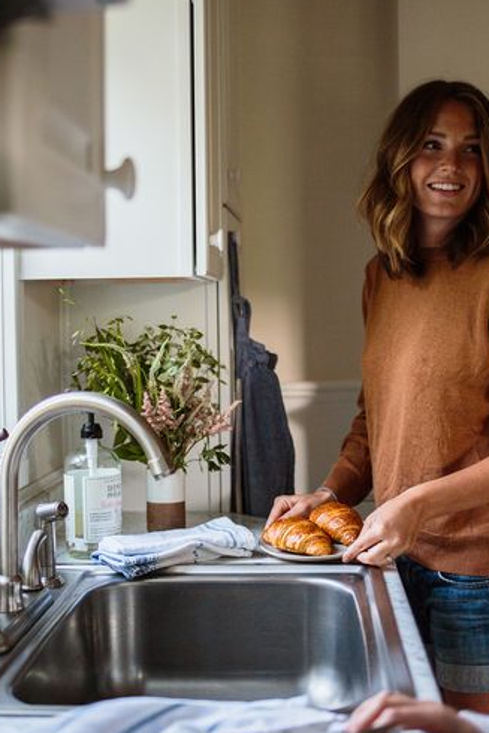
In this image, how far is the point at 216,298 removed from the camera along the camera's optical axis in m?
2.29

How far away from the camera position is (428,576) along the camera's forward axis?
1798 mm

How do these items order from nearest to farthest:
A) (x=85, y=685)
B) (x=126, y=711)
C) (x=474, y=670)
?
(x=126, y=711) < (x=85, y=685) < (x=474, y=670)

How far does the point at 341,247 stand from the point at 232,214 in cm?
64

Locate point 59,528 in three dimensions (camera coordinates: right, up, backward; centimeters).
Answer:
(-36, -32, -200)

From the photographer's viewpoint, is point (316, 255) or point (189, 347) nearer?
point (189, 347)

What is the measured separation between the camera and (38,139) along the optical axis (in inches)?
20.7

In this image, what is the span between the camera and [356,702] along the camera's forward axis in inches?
50.6

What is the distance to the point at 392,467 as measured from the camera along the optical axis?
6.10 ft

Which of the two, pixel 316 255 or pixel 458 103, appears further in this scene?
pixel 316 255

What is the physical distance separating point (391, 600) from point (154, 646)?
0.38 metres

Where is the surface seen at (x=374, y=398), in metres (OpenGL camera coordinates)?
(0.25, -0.06, -1.95)

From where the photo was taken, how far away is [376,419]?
6.39 feet

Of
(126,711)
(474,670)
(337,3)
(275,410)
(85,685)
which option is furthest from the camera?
(337,3)

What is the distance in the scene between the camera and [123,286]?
223 cm

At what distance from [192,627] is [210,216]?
0.74 m

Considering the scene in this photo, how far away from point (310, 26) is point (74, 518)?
181 centimetres

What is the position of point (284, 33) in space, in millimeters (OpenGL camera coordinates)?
(119, 976, -2966)

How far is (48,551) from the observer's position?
1.55 meters

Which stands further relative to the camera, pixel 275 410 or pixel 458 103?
pixel 275 410

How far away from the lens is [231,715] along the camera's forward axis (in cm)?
91

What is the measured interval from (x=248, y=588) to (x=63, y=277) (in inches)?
27.2

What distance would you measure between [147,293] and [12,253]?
0.44 m
